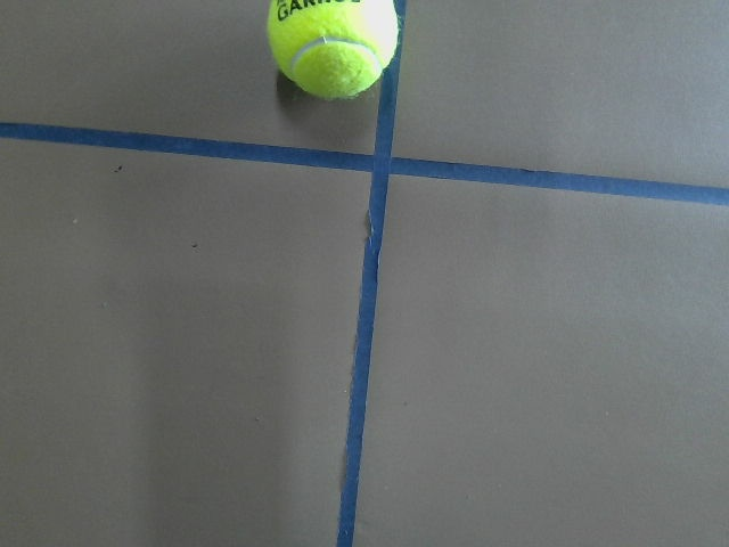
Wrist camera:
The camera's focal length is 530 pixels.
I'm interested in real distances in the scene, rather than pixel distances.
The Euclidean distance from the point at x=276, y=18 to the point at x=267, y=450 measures 9.9 inches.
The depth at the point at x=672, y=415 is 13.1 inches.
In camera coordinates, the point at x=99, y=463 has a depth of 13.2 inches.
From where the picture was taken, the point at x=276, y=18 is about 10.3 inches away.
